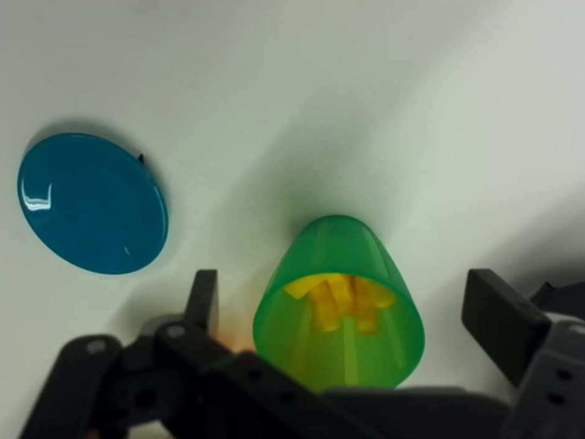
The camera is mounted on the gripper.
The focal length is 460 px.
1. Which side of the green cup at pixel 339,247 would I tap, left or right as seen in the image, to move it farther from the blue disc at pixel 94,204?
left
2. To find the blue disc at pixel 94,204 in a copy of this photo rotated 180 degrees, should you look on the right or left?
right
